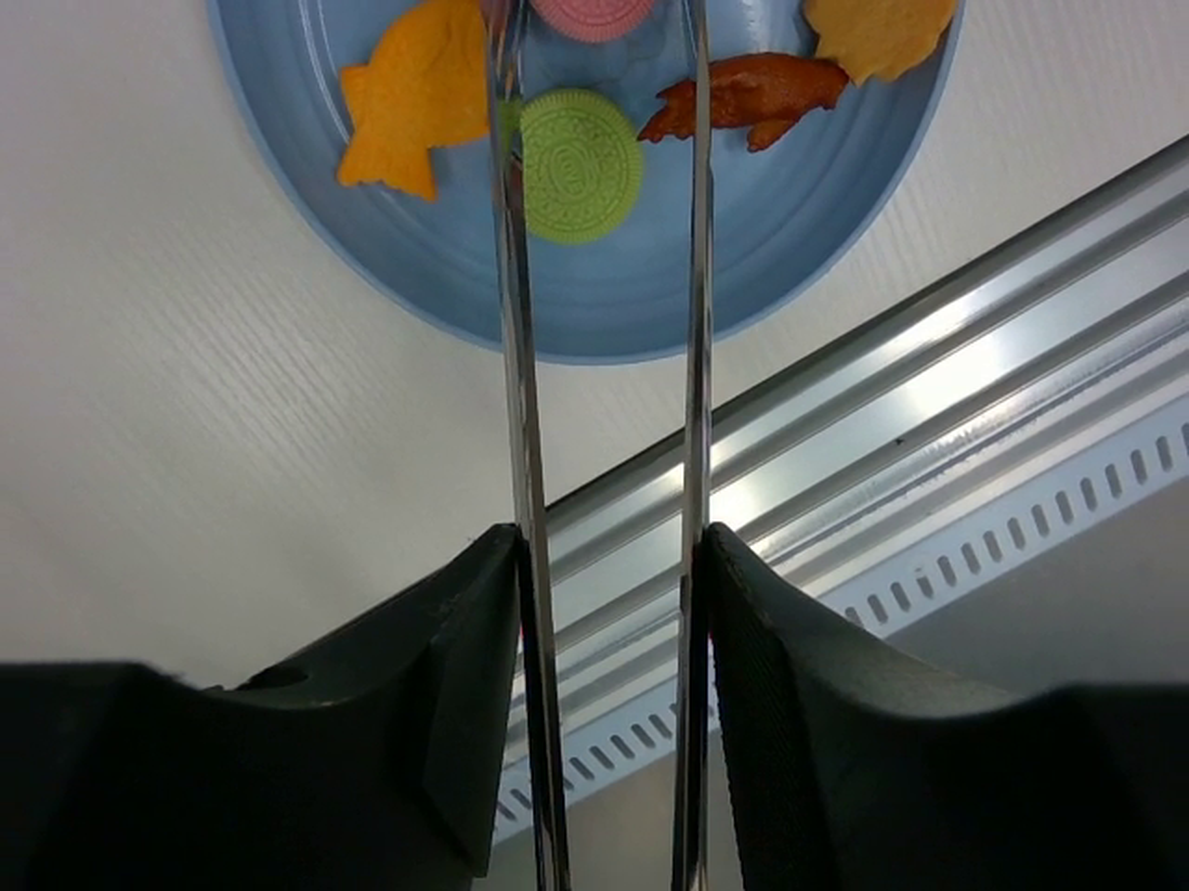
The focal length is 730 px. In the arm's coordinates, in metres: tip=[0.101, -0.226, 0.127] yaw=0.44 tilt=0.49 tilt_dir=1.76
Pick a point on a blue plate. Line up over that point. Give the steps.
Blue plate: at (614, 307)
Where the gripper would land: (569, 371)
Error right in the image ≈ 0.015 m
Error up in the image ≈ 0.025 m
Image right, in the arm's axes = (cos(yaw), sin(yaw)) = (cos(0.44), sin(0.44)) = (0.905, 0.426)
Image up, in the arm's axes = (-sin(yaw), cos(yaw)) = (-0.426, 0.905)
Move = error right × image right + error up × image up = 0.015 × (0.905, 0.426) + 0.025 × (-0.426, 0.905) = (0.003, 0.029) m
New position = tip + move = (0.101, -0.226) + (0.003, 0.029) = (0.104, -0.197) m
Distance to move = √(0.003² + 0.029²) = 0.029 m
Lined up already (within 0.02 m)? 0.029 ≥ 0.02, so no
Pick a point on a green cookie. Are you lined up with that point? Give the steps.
Green cookie: at (580, 164)
Where the gripper would land: (569, 371)
Error right in the image ≈ 0.005 m
Error up in the image ≈ 0.069 m
Image right, in the arm's axes = (cos(yaw), sin(yaw)) = (cos(0.44), sin(0.44)) = (0.905, 0.426)
Image up, in the arm's axes = (-sin(yaw), cos(yaw)) = (-0.426, 0.905)
Move = error right × image right + error up × image up = 0.005 × (0.905, 0.426) + 0.069 × (-0.426, 0.905) = (-0.025, 0.065) m
New position = tip + move = (0.101, -0.226) + (-0.025, 0.065) = (0.076, -0.161) m
Distance to move = √((-0.025)² + 0.065²) = 0.070 m
Lined up (within 0.02 m)? 0.070 ≥ 0.02, so no
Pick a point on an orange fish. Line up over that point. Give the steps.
Orange fish: at (418, 99)
Where the gripper would land: (569, 371)
Error right in the image ≈ -0.041 m
Error up in the image ≈ 0.088 m
Image right, in the arm's axes = (cos(yaw), sin(yaw)) = (cos(0.44), sin(0.44)) = (0.905, 0.426)
Image up, in the arm's axes = (-sin(yaw), cos(yaw)) = (-0.426, 0.905)
Move = error right × image right + error up × image up = -0.041 × (0.905, 0.426) + 0.088 × (-0.426, 0.905) = (-0.075, 0.062) m
New position = tip + move = (0.101, -0.226) + (-0.075, 0.062) = (0.026, -0.164) m
Distance to move = √((-0.075)² + 0.062²) = 0.097 m
Lined up already (within 0.02 m)? 0.097 ≥ 0.02, so no
